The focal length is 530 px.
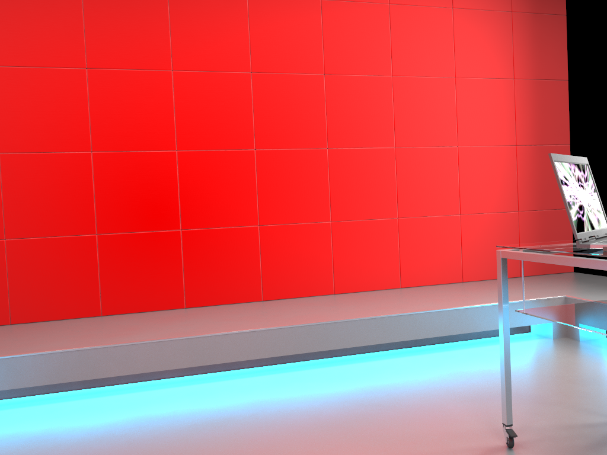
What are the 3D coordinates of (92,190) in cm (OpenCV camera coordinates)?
(-128, -22, 318)

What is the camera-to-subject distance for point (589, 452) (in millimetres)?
1734

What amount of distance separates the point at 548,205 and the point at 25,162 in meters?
3.66

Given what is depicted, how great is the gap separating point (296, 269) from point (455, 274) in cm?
121

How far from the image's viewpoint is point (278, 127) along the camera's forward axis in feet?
11.4

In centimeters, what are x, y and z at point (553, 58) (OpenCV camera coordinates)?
(192, -130, 405)

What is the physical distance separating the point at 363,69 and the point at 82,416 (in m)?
2.71

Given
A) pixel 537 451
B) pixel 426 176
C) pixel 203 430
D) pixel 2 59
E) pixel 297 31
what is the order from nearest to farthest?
1. pixel 537 451
2. pixel 203 430
3. pixel 2 59
4. pixel 297 31
5. pixel 426 176

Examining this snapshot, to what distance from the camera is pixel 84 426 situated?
2152mm

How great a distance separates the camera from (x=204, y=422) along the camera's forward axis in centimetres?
214

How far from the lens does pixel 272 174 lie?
3.47 meters

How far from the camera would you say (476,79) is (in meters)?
3.87

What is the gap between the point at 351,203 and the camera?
3627 mm

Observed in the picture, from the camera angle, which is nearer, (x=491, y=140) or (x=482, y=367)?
(x=482, y=367)

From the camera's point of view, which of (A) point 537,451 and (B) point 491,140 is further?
(B) point 491,140

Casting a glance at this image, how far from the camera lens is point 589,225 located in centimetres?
161

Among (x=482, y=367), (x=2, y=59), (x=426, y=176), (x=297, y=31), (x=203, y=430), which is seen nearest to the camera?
(x=203, y=430)

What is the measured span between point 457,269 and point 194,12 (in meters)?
2.52

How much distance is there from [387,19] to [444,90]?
2.13ft

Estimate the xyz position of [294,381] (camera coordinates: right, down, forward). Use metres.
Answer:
(-0.04, 0.76, 2.58)

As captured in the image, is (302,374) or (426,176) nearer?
(302,374)

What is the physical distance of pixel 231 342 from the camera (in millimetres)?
2619

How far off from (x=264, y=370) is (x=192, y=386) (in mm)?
396
